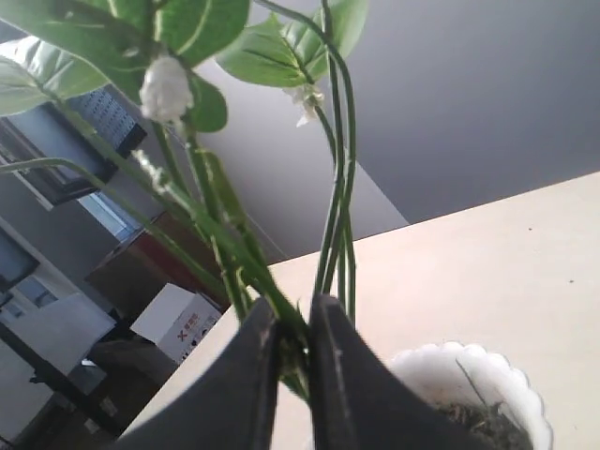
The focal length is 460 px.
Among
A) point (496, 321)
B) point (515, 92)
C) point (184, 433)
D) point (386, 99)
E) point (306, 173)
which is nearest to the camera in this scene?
point (184, 433)

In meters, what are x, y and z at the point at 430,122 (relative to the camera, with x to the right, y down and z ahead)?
(0.230, -0.145, 0.808)

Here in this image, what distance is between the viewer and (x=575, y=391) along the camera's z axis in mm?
254

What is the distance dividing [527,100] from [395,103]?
21.0 cm

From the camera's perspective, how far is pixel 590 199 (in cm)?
37.9

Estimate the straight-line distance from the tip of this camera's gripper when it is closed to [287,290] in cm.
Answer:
58.2

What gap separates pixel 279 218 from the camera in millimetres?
1489

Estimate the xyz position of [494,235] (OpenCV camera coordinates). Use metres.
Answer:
(0.182, 0.028, 0.432)

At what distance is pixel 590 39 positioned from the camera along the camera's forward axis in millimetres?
605

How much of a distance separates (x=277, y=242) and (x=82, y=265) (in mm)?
1107

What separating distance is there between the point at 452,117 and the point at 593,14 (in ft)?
0.802

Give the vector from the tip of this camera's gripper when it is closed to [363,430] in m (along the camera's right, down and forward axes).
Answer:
(0.009, -0.001, -0.057)

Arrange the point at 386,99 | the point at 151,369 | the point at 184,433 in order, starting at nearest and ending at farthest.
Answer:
the point at 184,433, the point at 386,99, the point at 151,369

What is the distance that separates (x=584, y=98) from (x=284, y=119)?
0.703m

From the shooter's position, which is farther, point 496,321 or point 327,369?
point 496,321

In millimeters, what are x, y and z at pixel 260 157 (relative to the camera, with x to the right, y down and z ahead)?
(-113, -142, 1349)

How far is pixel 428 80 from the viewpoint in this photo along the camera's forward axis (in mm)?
756

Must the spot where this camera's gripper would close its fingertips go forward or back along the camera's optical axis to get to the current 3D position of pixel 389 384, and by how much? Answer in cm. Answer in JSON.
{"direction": "back", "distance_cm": 4.3}

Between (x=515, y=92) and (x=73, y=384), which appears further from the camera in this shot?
(x=73, y=384)

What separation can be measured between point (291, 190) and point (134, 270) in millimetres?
812

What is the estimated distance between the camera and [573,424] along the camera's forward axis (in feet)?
0.787

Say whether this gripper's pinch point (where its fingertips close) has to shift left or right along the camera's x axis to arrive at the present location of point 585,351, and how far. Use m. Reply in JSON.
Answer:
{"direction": "right", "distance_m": 0.167}

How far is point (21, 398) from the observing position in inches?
58.87

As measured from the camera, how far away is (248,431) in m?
0.063

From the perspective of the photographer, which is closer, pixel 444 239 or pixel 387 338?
pixel 387 338

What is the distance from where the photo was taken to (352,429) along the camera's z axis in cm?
6.3

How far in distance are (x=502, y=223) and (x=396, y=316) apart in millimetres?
134
